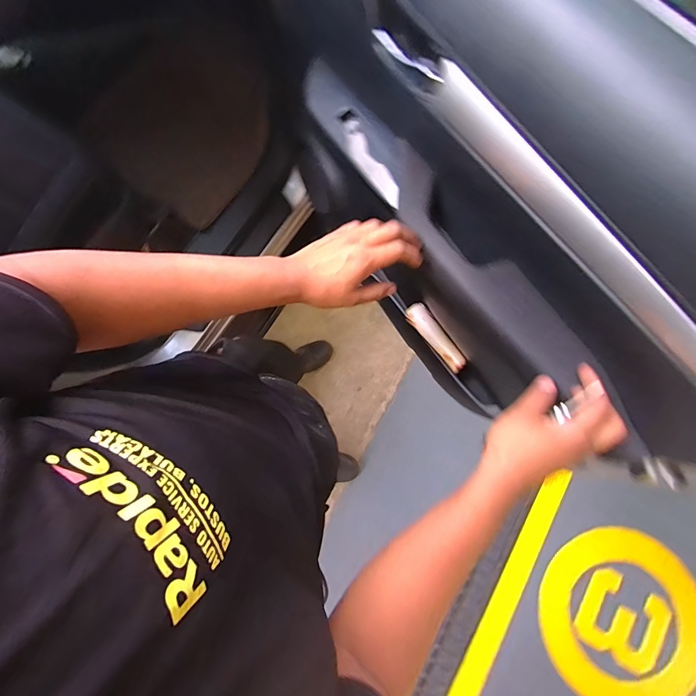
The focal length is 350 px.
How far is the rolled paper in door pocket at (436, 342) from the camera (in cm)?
69.2
